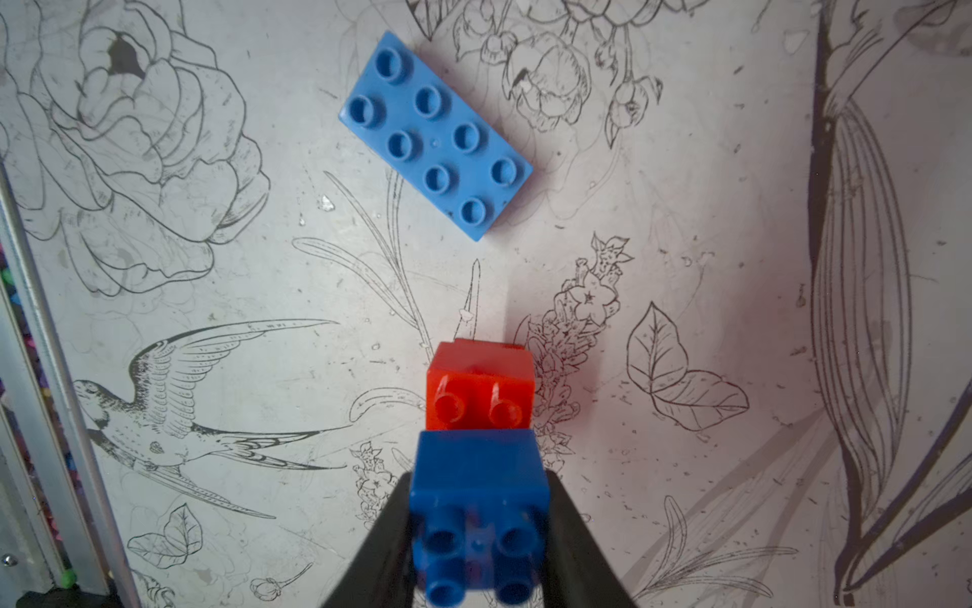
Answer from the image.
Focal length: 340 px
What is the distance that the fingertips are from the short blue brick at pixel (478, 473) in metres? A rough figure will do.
0.02
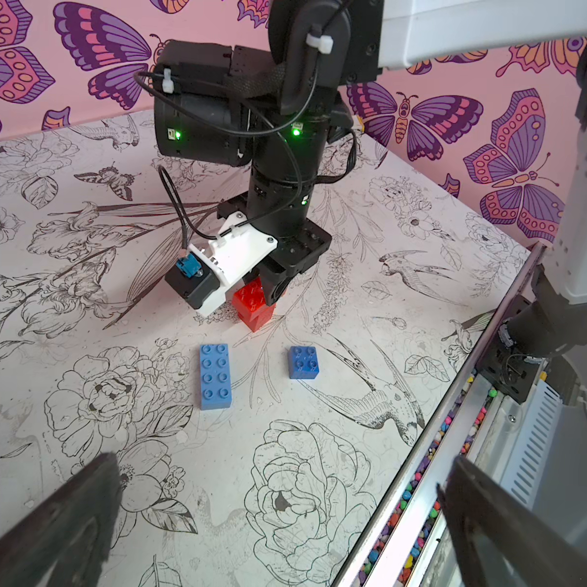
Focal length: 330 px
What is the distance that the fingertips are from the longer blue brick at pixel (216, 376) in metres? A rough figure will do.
0.27
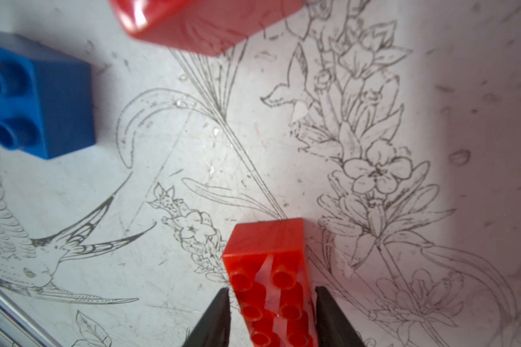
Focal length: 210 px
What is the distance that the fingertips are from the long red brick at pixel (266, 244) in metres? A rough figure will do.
0.03
